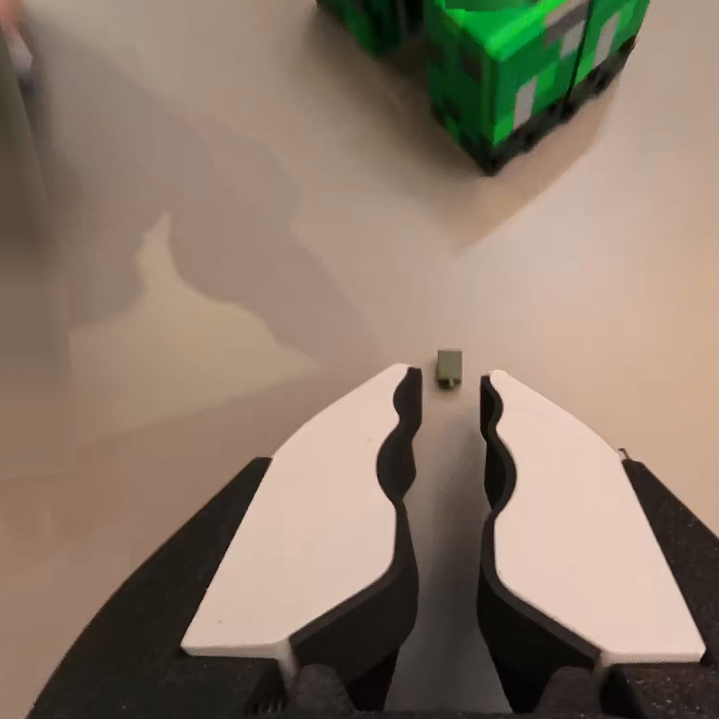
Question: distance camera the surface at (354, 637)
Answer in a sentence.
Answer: In this image, the depth of the surface at (354, 637) is roughly 2.6 inches.

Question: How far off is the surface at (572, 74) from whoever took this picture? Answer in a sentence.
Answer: The distance between the lens and the surface at (572, 74) is 6.3 inches.

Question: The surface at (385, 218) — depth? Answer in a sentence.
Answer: The distance from the camera to the surface at (385, 218) is 7.1 inches.

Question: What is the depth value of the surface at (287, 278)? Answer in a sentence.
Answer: In camera coordinates, the surface at (287, 278) has a depth of 7.2 inches.

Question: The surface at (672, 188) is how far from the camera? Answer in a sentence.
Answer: The range from the camera to the surface at (672, 188) is 6.5 inches.

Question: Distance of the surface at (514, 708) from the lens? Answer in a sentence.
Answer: The camera sees the surface at (514, 708) at a depth of 5.3 inches.

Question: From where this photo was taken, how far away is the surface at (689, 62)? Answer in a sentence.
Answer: From the lens, the surface at (689, 62) is about 6.9 inches away.

